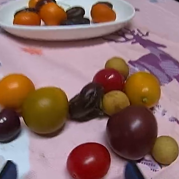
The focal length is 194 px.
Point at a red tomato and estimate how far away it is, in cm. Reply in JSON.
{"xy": [87, 163], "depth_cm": 12.2}
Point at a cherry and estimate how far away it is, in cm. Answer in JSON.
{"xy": [3, 125], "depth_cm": 15.0}
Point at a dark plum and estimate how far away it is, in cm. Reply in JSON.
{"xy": [131, 130], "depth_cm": 12.9}
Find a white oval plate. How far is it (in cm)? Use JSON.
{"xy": [66, 35], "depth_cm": 24.4}
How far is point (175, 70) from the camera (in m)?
0.224
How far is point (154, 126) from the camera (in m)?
0.130
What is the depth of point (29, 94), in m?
0.160
